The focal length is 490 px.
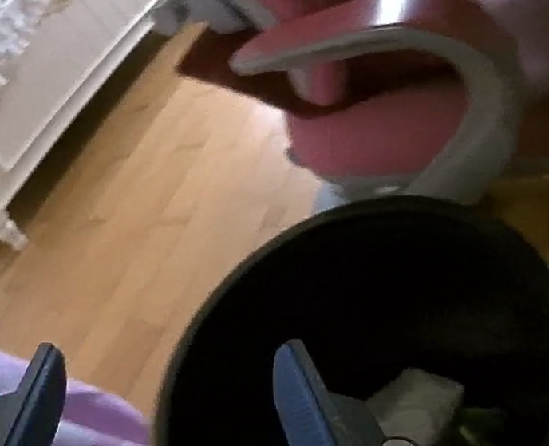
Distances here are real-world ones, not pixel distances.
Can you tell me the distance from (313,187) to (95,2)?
5.093 ft

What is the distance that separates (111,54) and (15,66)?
0.537m

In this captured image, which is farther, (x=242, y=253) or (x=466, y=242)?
(x=242, y=253)

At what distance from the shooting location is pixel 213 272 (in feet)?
3.774

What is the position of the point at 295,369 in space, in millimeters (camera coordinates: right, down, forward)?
(6, 34, 112)

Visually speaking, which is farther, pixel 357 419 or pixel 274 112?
pixel 274 112

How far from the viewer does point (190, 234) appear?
1.294m

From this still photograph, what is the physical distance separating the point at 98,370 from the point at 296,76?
0.889m

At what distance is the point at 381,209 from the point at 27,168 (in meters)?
1.771

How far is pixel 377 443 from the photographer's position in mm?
91

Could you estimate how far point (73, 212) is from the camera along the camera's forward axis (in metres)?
1.700

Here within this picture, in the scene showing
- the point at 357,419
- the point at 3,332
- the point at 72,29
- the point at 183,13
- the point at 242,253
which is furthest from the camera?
the point at 72,29

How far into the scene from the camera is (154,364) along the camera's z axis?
1.038 m

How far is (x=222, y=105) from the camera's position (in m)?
1.677

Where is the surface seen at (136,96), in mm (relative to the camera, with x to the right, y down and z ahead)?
(-608, -579, 2138)

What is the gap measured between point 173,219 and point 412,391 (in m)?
0.997

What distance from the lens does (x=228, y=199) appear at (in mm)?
1314

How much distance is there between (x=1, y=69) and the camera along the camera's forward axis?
5.314 feet

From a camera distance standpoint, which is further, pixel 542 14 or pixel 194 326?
pixel 542 14

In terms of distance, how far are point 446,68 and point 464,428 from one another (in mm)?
355

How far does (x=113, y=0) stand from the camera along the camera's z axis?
6.977 feet

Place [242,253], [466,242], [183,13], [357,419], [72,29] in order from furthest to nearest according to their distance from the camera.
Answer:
[72,29] > [242,253] > [183,13] > [466,242] > [357,419]

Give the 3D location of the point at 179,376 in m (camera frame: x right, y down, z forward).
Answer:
(-0.070, 0.118, 0.361)
